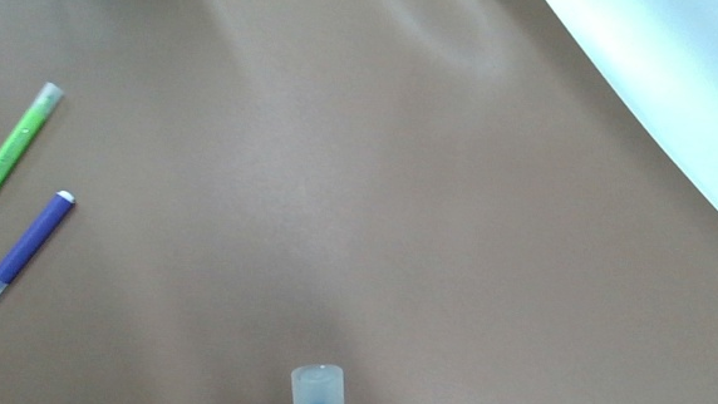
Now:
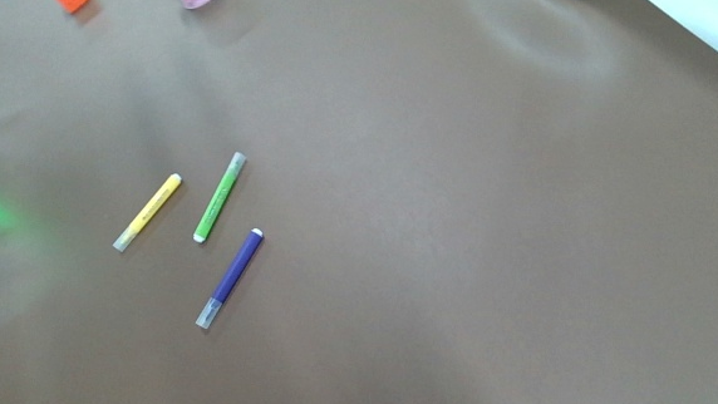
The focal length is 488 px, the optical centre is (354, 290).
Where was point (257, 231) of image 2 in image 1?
[66, 195]
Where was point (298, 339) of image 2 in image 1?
[105, 342]
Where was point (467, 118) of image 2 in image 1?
[343, 94]
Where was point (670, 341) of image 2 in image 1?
[524, 385]
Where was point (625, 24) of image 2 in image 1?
[521, 22]
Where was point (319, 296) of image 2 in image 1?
[139, 290]
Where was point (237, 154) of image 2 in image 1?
[50, 86]
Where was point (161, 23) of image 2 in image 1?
out of view
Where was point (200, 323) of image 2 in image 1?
out of view
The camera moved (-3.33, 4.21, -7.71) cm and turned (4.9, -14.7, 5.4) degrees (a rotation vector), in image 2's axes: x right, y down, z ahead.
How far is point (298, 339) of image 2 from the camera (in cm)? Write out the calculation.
In image 1: (105, 342)
Lens distortion: small
With the camera's turn undone = (105, 342) rotated by (-4.9, 14.7, -5.4) degrees = (252, 394)
Shift in y = 394 - 339 = 55 px
Pixels from centre = 394 - 290 = 104 px
Depth = (focal length · move down - pixels from centre · move ahead) / shift = (488 · 4.21 - 104 · (-7.71)) / 55 = (2054.48 - (-801.84)) / 55 = 2856.32 / 55 = 51.9 cm
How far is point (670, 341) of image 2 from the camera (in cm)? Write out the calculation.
In image 1: (524, 385)
Lens distortion: small
With the camera's turn undone = (524, 385) rotated by (-4.9, 14.7, -5.4) degrees = (700, 420)
Shift in y = 420 - 341 = 79 px
Pixels from centre = 420 - 290 = 130 px
Depth = (focal length · move down - pixels from centre · move ahead) / shift = (488 · 4.21 - 130 · (-7.71)) / 79 = (2054.48 - (-1002.3)) / 79 = 3056.78 / 79 = 38.7 cm
